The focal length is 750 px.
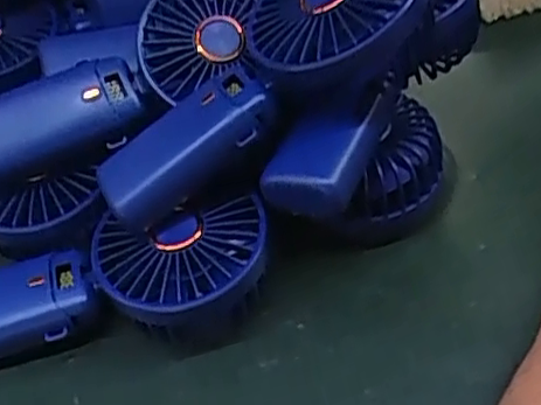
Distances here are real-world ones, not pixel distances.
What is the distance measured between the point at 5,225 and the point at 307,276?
0.161 m

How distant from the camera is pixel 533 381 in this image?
30.4 centimetres

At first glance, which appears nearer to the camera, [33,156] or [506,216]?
[33,156]

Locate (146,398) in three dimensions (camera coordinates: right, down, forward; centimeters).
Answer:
(-6.0, 9.5, 35.9)

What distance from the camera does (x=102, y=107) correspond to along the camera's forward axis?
1.259ft

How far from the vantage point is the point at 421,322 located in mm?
377

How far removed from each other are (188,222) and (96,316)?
65mm

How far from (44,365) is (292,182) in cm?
15.5

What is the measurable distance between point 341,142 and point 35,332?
17.4cm

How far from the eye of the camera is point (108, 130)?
1.266 ft

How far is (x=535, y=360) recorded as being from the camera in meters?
0.318

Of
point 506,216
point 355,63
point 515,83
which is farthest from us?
point 515,83

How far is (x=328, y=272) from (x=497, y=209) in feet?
0.351

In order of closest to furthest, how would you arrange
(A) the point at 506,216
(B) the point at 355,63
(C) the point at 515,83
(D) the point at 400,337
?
(B) the point at 355,63, (D) the point at 400,337, (A) the point at 506,216, (C) the point at 515,83

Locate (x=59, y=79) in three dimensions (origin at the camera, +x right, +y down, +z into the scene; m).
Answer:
(-0.110, -0.064, 0.385)

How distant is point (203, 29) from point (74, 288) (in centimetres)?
14.8

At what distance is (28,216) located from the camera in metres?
0.407

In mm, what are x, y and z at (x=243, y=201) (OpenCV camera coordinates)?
(-13, -1, 369)

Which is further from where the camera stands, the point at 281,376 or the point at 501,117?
the point at 501,117

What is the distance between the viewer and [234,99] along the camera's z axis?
0.351m

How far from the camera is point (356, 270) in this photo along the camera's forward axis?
1.314 feet

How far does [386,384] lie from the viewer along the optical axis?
1.164 ft

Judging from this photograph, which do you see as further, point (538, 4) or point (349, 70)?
point (538, 4)
